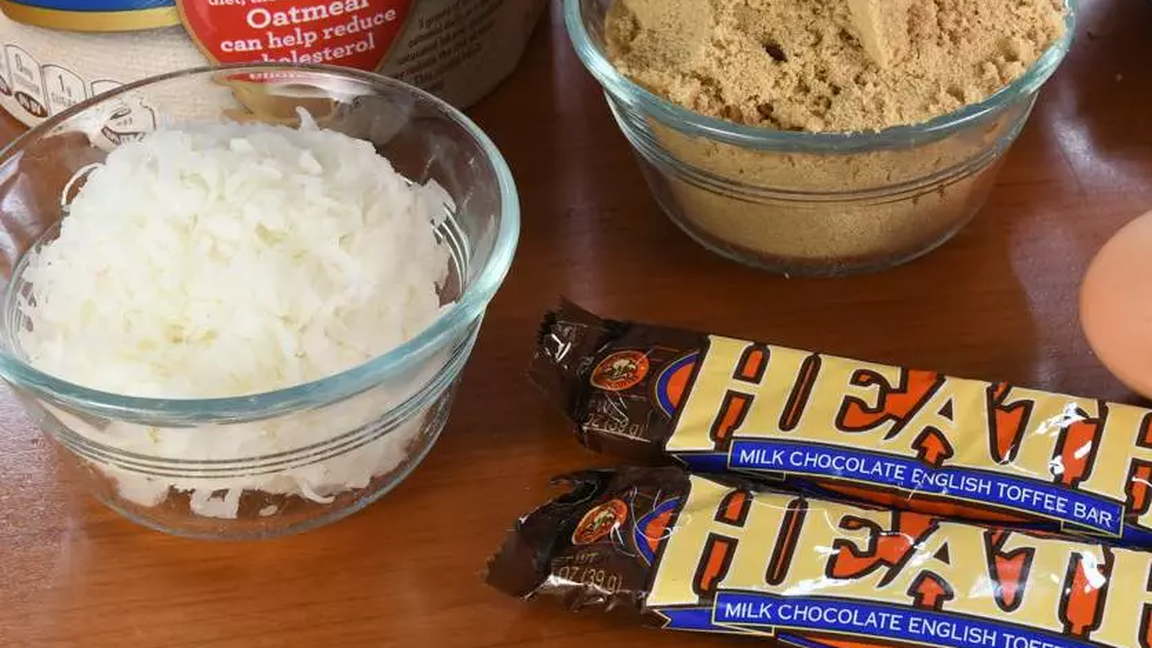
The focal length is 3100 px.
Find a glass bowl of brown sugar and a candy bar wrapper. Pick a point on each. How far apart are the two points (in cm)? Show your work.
Glass bowl of brown sugar: pixel (806, 167), depth ≈ 60.4 cm
Candy bar wrapper: pixel (940, 440), depth ≈ 57.4 cm
Gap in the image plane ≈ 5.6 cm
Depth gap = 60.4 − 57.4 = 3.0 cm
Total distance = √(gap in the image plane² + depth gap²) = √(5.6² + 3.0²) = 6.4 cm
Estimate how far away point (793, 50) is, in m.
0.603
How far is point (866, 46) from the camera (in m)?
0.601
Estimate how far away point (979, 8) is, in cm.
61.5
